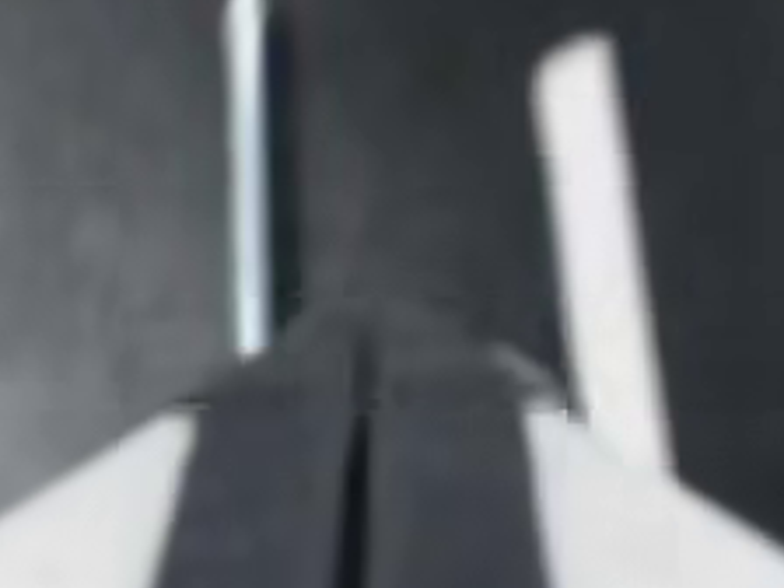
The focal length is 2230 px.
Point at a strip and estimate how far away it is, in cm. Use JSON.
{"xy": [589, 232], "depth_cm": 31.6}
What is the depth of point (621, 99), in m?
0.32
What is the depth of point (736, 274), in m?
0.31
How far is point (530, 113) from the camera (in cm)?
32.3
